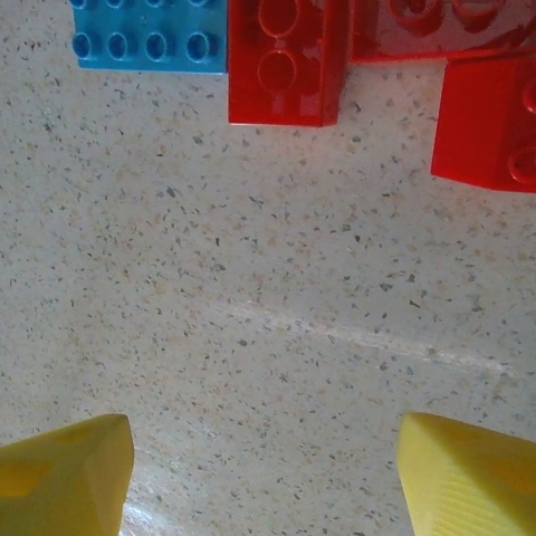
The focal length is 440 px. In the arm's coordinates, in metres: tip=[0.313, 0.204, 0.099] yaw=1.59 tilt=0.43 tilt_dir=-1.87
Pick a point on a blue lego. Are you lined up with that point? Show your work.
Blue lego: pixel (168, 36)
Spot straight below the gripper: (355, 293)
Error right in the image ~ -0.062 m
Error up in the image ~ 0.091 m
Image right, in the arm's axes = (cos(yaw), sin(yaw)) = (cos(1.59), sin(1.59)) = (-0.019, 1.000)
Image up, in the arm's axes = (-sin(yaw), cos(yaw)) = (-1.000, -0.019)
Move = error right * image right + error up * image up = -0.062 * (-0.019, 1.000) + 0.091 * (-1.000, -0.019) = (-0.090, -0.064) m
New position = tip + move = (0.313, 0.204) + (-0.090, -0.064) = (0.223, 0.140) m
Distance to move = sqrt((-0.090)**2 + (-0.064)**2) = 0.110 m
Lined up (within 0.02 m)? 0.110 >= 0.02, so no
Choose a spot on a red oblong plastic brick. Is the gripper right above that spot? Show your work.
Red oblong plastic brick: pixel (507, 111)
Spot straight below the gripper: (355, 293)
Error right in the image ~ 0.040 m
Error up in the image ~ 0.065 m
Image right, in the arm's axes = (cos(yaw), sin(yaw)) = (cos(1.59), sin(1.59)) = (-0.019, 1.000)
Image up, in the arm's axes = (-sin(yaw), cos(yaw)) = (-1.000, -0.019)
Move = error right * image right + error up * image up = 0.040 * (-0.019, 1.000) + 0.065 * (-1.000, -0.019) = (-0.066, 0.039) m
New position = tip + move = (0.313, 0.204) + (-0.066, 0.039) = (0.247, 0.243) m
Distance to move = sqrt((-0.066)**2 + 0.039**2) = 0.077 m
Lined up (within 0.02 m)? 0.077 >= 0.02, so no
